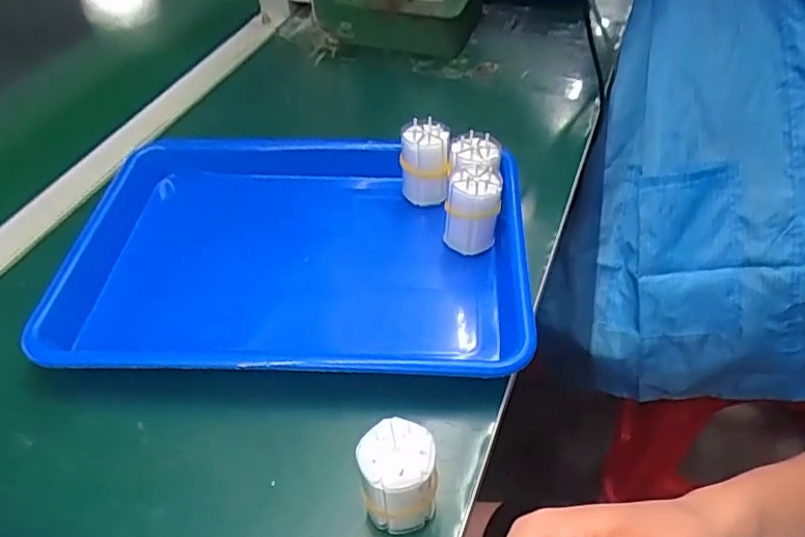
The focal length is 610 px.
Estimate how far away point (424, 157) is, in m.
0.476
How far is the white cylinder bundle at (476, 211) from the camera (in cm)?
45.8
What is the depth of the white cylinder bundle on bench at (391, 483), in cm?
31.9
